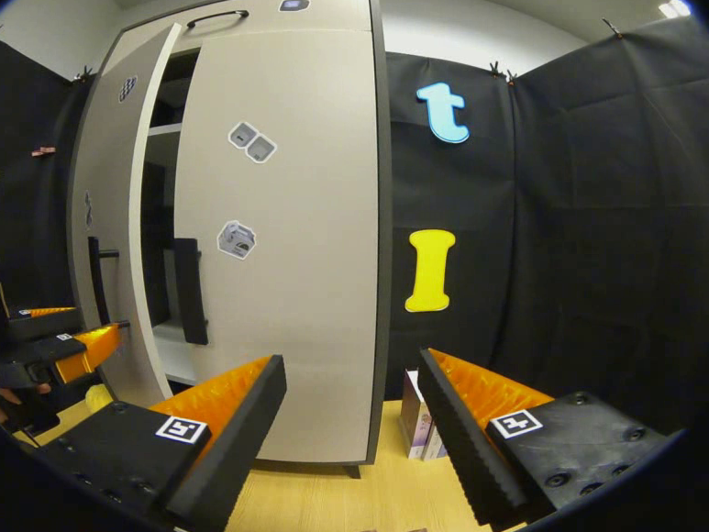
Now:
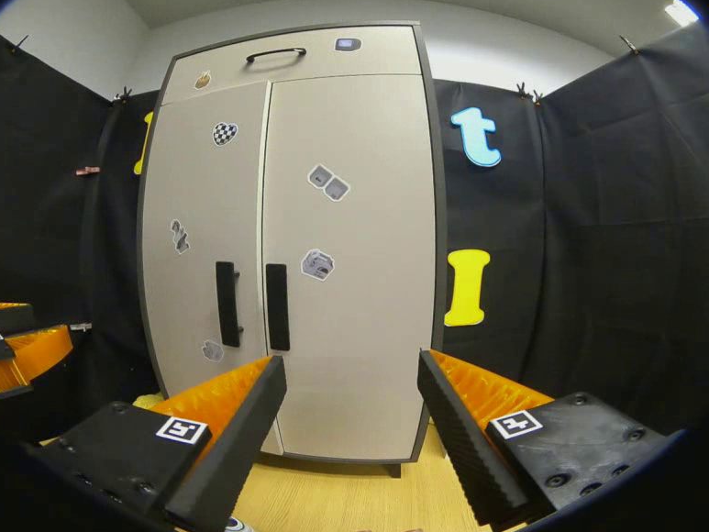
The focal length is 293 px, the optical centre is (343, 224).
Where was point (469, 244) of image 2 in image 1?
[431, 223]
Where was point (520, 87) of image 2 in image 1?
[493, 66]
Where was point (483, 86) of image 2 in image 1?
[454, 63]
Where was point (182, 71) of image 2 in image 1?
[126, 41]
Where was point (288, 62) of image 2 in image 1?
[228, 25]
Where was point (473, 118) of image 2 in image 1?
[441, 93]
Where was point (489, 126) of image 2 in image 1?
[457, 102]
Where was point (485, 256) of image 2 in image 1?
[450, 237]
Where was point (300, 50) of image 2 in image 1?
[242, 13]
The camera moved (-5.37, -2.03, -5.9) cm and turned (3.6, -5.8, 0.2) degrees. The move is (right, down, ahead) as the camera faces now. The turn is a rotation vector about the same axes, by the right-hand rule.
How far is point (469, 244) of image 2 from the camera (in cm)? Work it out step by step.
Same point in image 1: (431, 223)
Lens distortion: too large to triangulate
Estimated depth ~ 102.5 cm
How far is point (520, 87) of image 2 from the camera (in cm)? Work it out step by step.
Same point in image 1: (493, 66)
Lens distortion: too large to triangulate
Estimated depth ~ 112.3 cm
